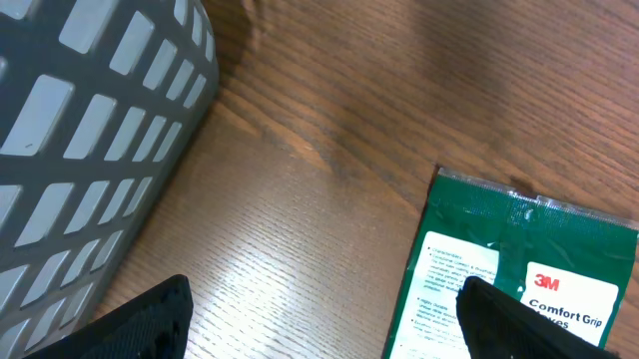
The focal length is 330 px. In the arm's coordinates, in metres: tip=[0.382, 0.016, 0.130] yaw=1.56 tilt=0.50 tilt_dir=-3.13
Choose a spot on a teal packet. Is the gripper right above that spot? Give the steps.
Teal packet: pixel (549, 248)
Going straight down, the gripper lands at: (323, 235)
Error right in the image ≈ 0.152 m
Error up in the image ≈ -0.005 m
Image right, in the arm's axes = (cos(yaw), sin(yaw)) = (cos(1.56), sin(1.56)) = (0.011, 1.000)
Image up, in the arm's axes = (-sin(yaw), cos(yaw)) = (-1.000, 0.011)
Move = error right × image right + error up × image up = 0.152 × (0.011, 1.000) + (-0.005) × (-1.000, 0.011) = (0.007, 0.152) m
New position = tip + move = (0.382, 0.016) + (0.007, 0.152) = (0.389, 0.168) m
Distance to move = √(0.007² + 0.152²) = 0.152 m
Lined up (within 0.02 m)? 0.152 ≥ 0.02, so no
